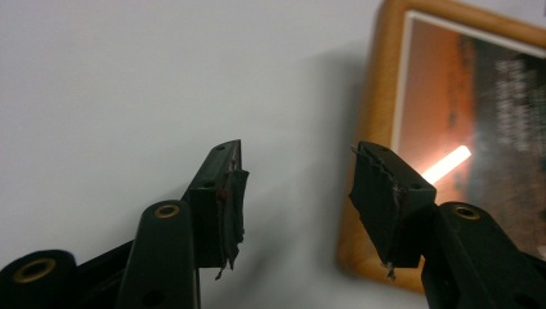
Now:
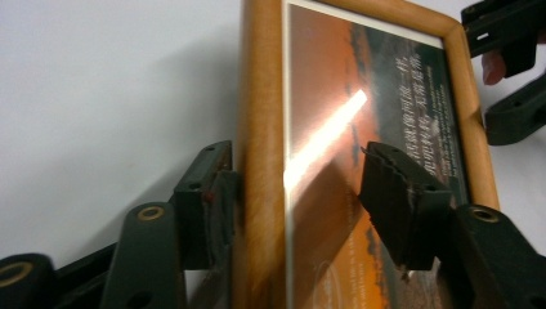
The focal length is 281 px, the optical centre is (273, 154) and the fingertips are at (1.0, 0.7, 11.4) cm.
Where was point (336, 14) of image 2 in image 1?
[450, 28]
